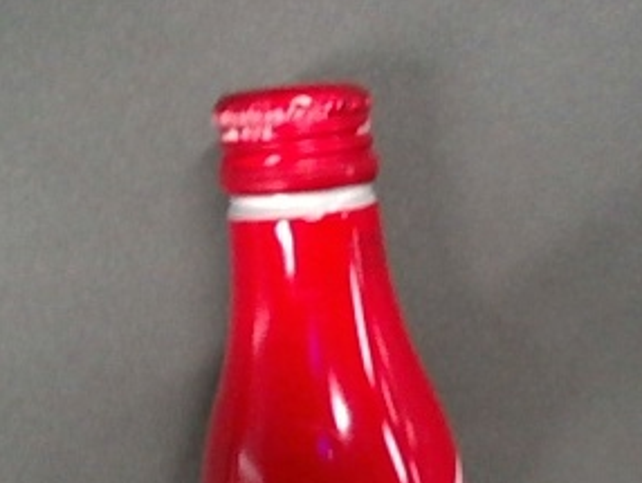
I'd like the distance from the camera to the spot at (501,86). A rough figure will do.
Roughly 180 millimeters
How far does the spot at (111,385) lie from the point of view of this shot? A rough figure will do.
Roughly 183 millimeters
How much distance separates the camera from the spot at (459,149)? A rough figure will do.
Roughly 181 millimeters
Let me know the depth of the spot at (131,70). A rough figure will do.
Roughly 175 millimeters
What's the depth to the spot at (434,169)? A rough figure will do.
Roughly 181 millimeters
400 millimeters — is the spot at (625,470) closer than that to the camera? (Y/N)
Y
